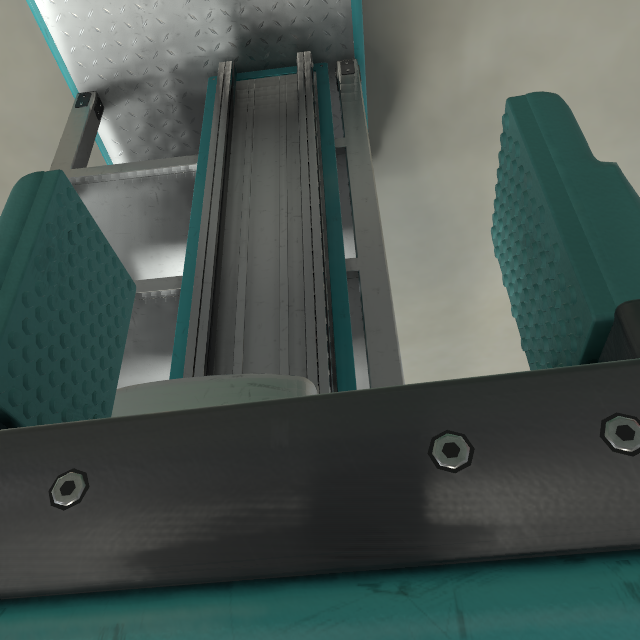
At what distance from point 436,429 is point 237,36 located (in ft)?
3.634

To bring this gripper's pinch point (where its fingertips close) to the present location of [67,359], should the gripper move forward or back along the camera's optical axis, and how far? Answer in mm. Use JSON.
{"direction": "back", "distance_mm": 18}

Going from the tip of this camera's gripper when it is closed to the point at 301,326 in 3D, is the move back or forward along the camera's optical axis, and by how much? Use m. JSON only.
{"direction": "forward", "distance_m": 0.597}

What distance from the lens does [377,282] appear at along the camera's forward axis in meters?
0.757

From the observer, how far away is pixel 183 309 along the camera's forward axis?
75.8cm

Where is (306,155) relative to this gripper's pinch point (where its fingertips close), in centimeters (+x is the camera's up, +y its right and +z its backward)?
(21.7, -1.4, -73.9)

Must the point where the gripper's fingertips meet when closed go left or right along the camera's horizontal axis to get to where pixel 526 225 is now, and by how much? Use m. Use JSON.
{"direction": "right", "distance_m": 0.042}

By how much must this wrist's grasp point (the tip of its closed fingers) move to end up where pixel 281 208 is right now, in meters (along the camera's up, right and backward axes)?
(0.136, -0.050, -0.723)

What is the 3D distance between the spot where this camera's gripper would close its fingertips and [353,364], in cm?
56.0

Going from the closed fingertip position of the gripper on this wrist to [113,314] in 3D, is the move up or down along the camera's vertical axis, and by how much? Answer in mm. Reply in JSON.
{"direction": "down", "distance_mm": 24}

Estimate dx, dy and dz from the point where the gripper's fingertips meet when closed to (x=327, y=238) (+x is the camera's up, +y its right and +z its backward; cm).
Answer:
(8.6, 1.6, -67.8)

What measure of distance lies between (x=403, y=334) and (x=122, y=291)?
1.925 m

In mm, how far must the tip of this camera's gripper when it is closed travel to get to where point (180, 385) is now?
302

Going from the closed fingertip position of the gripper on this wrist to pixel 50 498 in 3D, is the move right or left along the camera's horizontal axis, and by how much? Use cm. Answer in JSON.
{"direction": "left", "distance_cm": 2.5}

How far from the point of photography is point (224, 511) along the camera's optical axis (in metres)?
0.063

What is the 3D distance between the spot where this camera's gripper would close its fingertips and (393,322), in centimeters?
59.7

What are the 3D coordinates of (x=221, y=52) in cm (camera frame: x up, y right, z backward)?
(47.9, -17.7, -105.7)

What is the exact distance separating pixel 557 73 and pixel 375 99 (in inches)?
15.46

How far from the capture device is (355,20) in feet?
3.353

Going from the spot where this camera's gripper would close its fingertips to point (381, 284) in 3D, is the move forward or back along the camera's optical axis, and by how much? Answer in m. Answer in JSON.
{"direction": "forward", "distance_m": 0.625}
